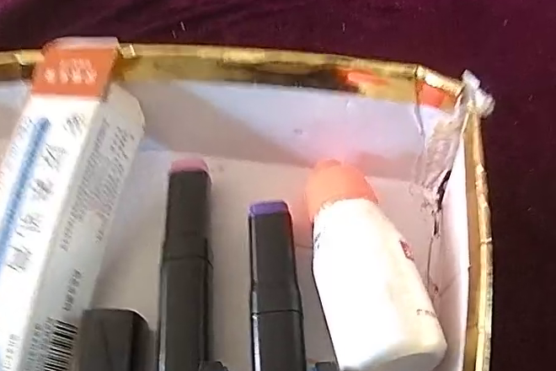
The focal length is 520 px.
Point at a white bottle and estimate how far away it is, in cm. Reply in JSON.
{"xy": [382, 322], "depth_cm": 12.0}
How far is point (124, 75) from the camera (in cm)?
15.8
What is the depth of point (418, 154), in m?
0.153
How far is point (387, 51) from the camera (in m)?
0.195
